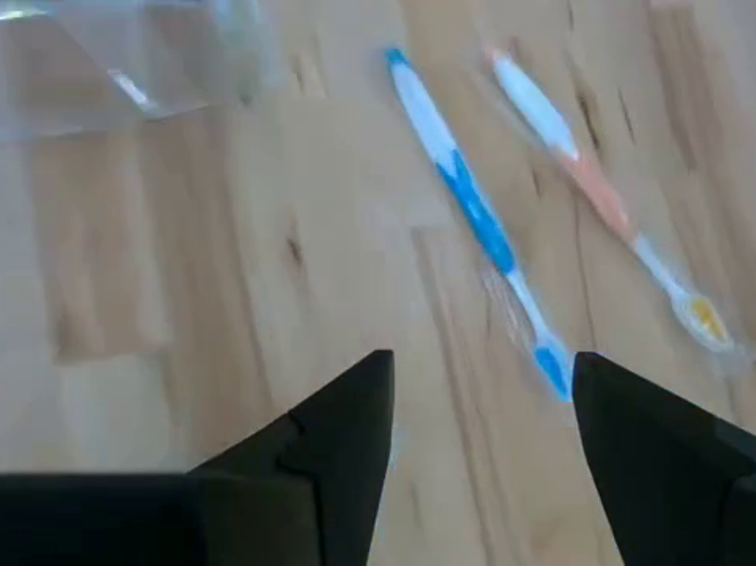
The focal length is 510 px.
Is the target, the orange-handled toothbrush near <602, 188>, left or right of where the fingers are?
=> Right.
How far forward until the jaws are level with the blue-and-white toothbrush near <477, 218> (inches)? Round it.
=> Approx. 5 in.
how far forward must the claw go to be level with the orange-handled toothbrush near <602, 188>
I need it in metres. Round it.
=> Approx. 0.16 m.
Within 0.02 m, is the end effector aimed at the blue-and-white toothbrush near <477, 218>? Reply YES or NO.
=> YES.
